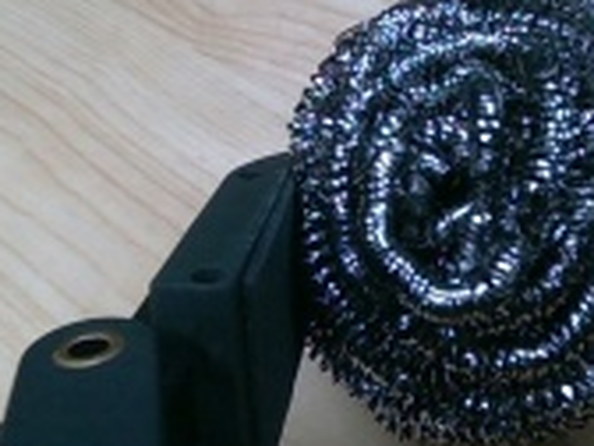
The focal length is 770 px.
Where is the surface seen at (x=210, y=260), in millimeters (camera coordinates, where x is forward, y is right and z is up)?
(76, -8, -3)

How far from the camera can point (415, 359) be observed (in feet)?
0.268

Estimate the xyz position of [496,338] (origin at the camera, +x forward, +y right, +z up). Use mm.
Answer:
(78, 21, -12)

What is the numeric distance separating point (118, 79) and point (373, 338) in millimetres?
108

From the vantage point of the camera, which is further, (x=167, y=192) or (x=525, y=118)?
(x=167, y=192)

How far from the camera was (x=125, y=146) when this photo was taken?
162mm

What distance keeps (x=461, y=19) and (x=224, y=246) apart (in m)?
0.036

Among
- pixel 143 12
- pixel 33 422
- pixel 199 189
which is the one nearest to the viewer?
pixel 33 422

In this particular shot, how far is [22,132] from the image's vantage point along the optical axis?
17.0 cm

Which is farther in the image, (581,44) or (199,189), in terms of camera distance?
(199,189)

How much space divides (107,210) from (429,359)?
0.298 ft

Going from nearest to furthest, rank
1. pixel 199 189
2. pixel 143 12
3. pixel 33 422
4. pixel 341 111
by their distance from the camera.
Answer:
1. pixel 33 422
2. pixel 341 111
3. pixel 199 189
4. pixel 143 12

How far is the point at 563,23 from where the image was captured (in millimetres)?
80

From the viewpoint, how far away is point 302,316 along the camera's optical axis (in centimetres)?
9.2

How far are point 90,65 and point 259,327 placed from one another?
117 millimetres

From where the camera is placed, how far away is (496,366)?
0.078 metres

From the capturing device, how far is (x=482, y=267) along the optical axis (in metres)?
0.076

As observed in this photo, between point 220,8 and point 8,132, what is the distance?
52 mm

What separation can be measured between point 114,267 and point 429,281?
84 mm

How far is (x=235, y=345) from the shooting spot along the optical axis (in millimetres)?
72

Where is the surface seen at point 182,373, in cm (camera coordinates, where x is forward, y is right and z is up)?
(7.3, -1.0, -1.4)

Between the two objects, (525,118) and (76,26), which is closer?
(525,118)

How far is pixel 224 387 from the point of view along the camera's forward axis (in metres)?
0.073
